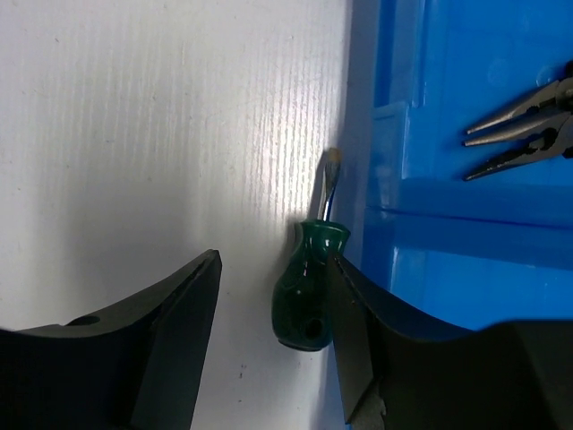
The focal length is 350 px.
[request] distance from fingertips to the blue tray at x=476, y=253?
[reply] Approximately 7.8 centimeters.
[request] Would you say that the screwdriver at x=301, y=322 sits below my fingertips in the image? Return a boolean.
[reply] True.
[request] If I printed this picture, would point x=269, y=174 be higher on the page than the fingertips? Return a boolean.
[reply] True.
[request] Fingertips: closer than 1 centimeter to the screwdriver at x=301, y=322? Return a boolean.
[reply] False
